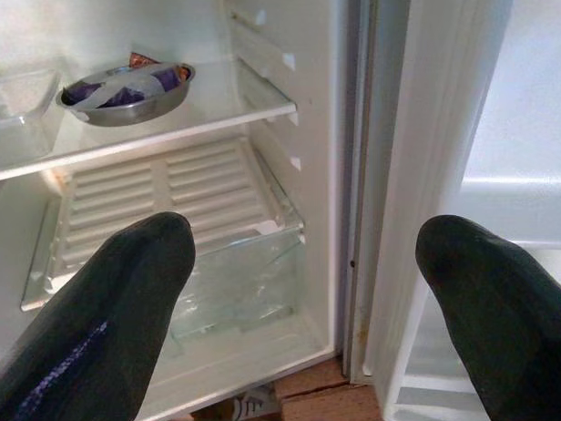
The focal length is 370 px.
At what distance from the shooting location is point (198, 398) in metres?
0.565

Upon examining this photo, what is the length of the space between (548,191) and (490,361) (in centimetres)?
29.7

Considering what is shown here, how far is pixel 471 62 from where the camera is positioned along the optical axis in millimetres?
193

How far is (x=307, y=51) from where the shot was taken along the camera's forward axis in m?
0.353

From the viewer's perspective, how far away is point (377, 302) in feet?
1.370

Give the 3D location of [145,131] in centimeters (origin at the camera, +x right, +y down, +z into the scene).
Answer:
(-15.3, -8.9, 42.0)

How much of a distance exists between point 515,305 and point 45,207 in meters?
0.647

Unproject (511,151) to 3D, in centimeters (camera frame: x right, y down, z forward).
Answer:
(18.6, -4.7, 29.7)

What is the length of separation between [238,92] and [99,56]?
0.206 m

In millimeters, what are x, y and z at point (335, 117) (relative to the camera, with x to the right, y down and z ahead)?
(51, -87, 347)

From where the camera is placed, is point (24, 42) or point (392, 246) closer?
point (392, 246)

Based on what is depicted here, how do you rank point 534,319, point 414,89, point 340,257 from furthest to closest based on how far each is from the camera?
1. point 340,257
2. point 414,89
3. point 534,319

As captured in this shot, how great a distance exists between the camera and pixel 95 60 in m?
0.538

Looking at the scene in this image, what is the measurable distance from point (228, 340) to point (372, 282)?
31.8 cm

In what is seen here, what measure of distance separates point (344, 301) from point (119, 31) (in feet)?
1.602

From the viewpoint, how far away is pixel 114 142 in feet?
1.337

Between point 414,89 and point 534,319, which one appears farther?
point 414,89

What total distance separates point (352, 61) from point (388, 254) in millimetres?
179

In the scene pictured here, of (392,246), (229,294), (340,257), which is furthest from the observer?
(229,294)

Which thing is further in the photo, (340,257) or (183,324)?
(183,324)

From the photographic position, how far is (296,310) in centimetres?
65.6

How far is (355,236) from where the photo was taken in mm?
399

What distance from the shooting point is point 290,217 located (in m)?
0.521
